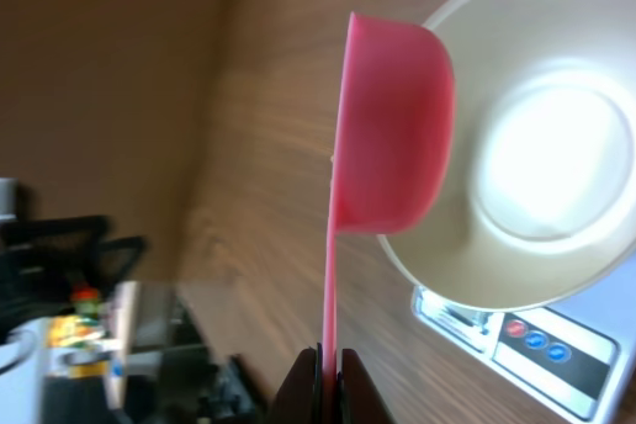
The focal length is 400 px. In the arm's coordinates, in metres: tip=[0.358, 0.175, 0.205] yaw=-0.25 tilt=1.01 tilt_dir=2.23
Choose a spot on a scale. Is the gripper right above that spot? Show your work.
Scale: at (562, 346)
Going straight down, the gripper lands at: (611, 313)
Offset right in the picture ≈ -0.028 m
Offset up in the picture ≈ -0.023 m
Picture right, in the arm's axes = (cos(yaw), sin(yaw)) = (cos(-0.25), sin(-0.25)) = (0.969, -0.247)
Picture up, in the arm's axes = (-sin(yaw), cos(yaw)) = (0.247, 0.969)
Move = offset right × picture right + offset up × picture up = -0.028 × (0.969, -0.247) + (-0.023) × (0.247, 0.969) = (-0.033, -0.015) m
Goal = tip + move = (0.358, 0.175) + (-0.033, -0.015) = (0.325, 0.160) m
Distance to move = √((-0.033)² + (-0.015)²) = 0.036 m
Lined up (within 0.02 m)? 0.036 ≥ 0.02, so no
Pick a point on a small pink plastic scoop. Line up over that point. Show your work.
Small pink plastic scoop: at (396, 121)
Going straight down, the gripper lands at: (611, 313)
Offset right in the picture ≈ 0.008 m, ignoring height (the point only appears left of the landing spot because of the viewpoint)
Offset up in the picture ≈ 0.063 m
Picture right, in the arm's axes = (cos(yaw), sin(yaw)) = (cos(-0.25), sin(-0.25)) = (0.969, -0.247)
Picture up, in the arm's axes = (-sin(yaw), cos(yaw)) = (0.247, 0.969)
Move = offset right × picture right + offset up × picture up = 0.008 × (0.969, -0.247) + 0.063 × (0.247, 0.969) = (0.023, 0.059) m
Goal = tip + move = (0.358, 0.175) + (0.023, 0.059) = (0.381, 0.234) m
Distance to move = √(0.023² + 0.059²) = 0.063 m
Lined up already (within 0.02 m)? 0.063 ≥ 0.02, so no
